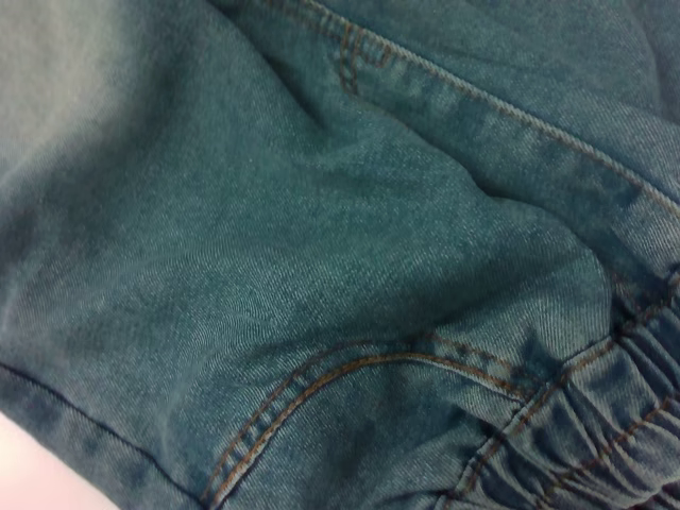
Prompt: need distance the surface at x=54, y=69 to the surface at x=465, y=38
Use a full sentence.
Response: The distance of the surface at x=54, y=69 from the surface at x=465, y=38 is about 165 millimeters.

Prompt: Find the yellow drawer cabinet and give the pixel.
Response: There isn't a yellow drawer cabinet in this view.

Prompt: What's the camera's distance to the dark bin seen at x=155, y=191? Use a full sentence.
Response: I'd need a view that shows the dark bin, and this one doesn't.

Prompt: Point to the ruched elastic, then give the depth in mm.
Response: x=595, y=425, 186 millimeters

